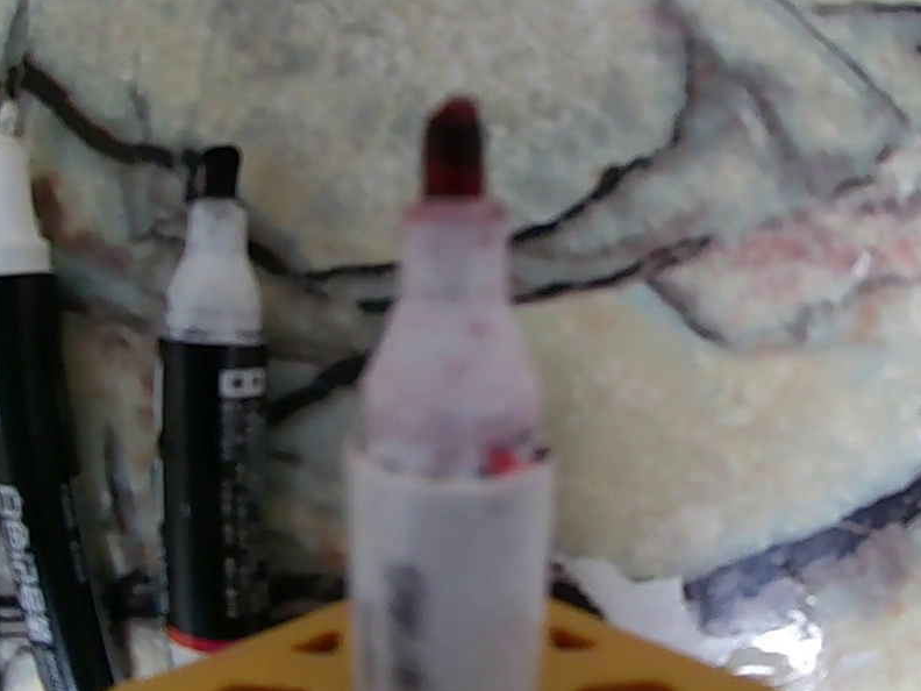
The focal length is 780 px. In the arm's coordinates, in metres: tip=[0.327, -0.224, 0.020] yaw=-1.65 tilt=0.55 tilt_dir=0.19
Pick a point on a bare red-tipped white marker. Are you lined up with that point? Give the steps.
Bare red-tipped white marker: pixel (449, 463)
Spot straight below the gripper: (420, 571)
Error right in the picture: about 0.010 m
Error up in the picture: about 0.029 m
Picture right, in the arm's axes = (cos(yaw), sin(yaw)) = (cos(-1.65), sin(-1.65)) = (-0.079, -0.997)
Picture up, in the arm's axes = (-sin(yaw), cos(yaw)) = (0.997, -0.079)
Move = error right * picture right + error up * picture up = 0.010 * (-0.079, -0.997) + 0.029 * (0.997, -0.079) = (0.028, -0.012) m
New position = tip + move = (0.327, -0.224) + (0.028, -0.012) = (0.355, -0.236) m
Distance to move = sqrt(0.028^2 + (-0.012)^2) = 0.030 m
Lined up (within 0.02 m)? 0.030 >= 0.02, so no
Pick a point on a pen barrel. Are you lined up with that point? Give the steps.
Pen barrel: pixel (20, 351)
Spot straight below the gripper: (420, 571)
Error right in the picture: about -0.058 m
Error up in the picture: about 0.031 m
Picture right, in the arm's axes = (cos(yaw), sin(yaw)) = (cos(-1.65), sin(-1.65)) = (-0.079, -0.997)
Picture up, in the arm's axes = (-sin(yaw), cos(yaw)) = (0.997, -0.079)
Move = error right * picture right + error up * picture up = -0.058 * (-0.079, -0.997) + 0.031 * (0.997, -0.079) = (0.035, 0.055) m
New position = tip + move = (0.327, -0.224) + (0.035, 0.055) = (0.362, -0.169) m
Distance to move = sqrt(0.035^2 + 0.055^2) = 0.065 m
Lined up (within 0.02 m)? 0.065 >= 0.02, so no
